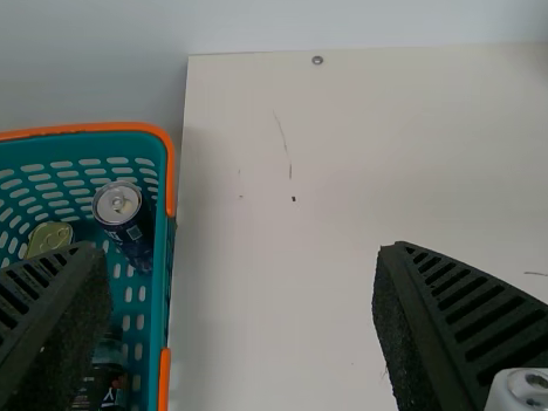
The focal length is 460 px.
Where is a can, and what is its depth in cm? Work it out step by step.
Pixel: (50, 237)
Endpoints: (29, 242), (72, 228)
Size in pixels = √((72 - 29)² + (242 - 228)²) = 45 px
Physical size ≈ 5.7 cm
Depth = focal length × physical size / size in pixels = 460 × 5.7 / 45 = 58.3 cm
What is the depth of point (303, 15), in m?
0.555
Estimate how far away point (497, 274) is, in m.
0.455
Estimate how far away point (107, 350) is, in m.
0.516
